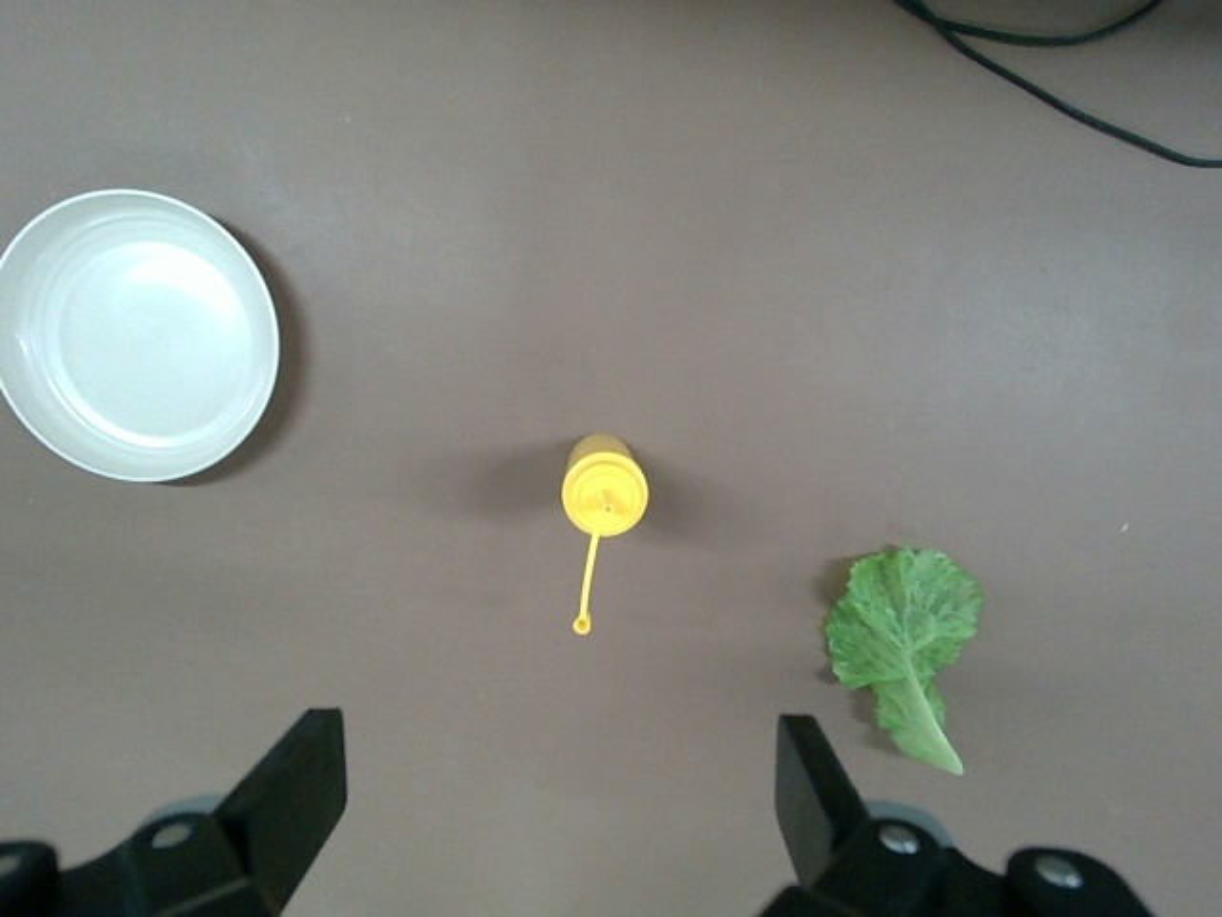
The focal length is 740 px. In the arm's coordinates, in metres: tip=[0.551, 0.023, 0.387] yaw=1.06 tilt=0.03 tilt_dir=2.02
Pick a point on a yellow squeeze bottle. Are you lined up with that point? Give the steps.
Yellow squeeze bottle: at (602, 484)
Spot straight below the gripper: (585, 530)
Error right in the picture ≈ 0.010 m
Error up in the picture ≈ 0.025 m
Picture right, in the arm's axes = (cos(yaw), sin(yaw)) = (cos(1.06), sin(1.06)) = (0.489, 0.872)
Picture up, in the arm's axes = (-sin(yaw), cos(yaw)) = (-0.872, 0.489)
Move = error right × picture right + error up × picture up = 0.010 × (0.489, 0.872) + 0.025 × (-0.872, 0.489) = (-0.017, 0.021) m
Target = tip + move = (0.551, 0.023) + (-0.017, 0.021) = (0.534, 0.044) m
Length of the move = √((-0.017)² + 0.021²) = 0.027 m
Lined up (within 0.02 m)? 0.027 ≥ 0.02, so no
